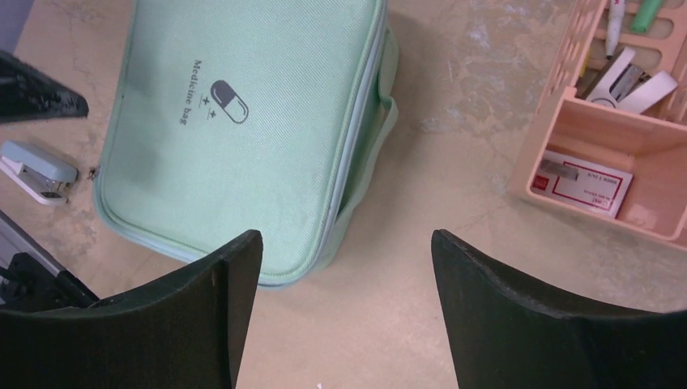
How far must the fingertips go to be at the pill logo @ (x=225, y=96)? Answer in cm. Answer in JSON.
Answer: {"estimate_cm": 17.8}
